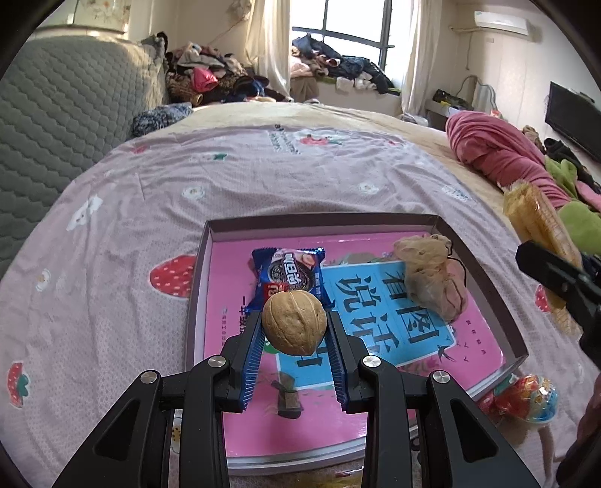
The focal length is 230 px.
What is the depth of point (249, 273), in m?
0.223
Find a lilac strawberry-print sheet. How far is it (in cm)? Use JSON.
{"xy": [232, 180], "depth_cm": 33.6}
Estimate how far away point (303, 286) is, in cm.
18.9
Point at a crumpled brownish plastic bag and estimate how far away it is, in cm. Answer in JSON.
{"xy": [432, 275], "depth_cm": 19.7}
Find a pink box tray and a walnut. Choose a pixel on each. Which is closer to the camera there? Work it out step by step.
Pink box tray: at (485, 279), depth: about 20.6 cm
Walnut: at (293, 321), depth: about 10.2 cm
Comparison: 10.2 < 20.6
Closer to the camera: walnut
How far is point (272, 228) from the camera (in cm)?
25.3
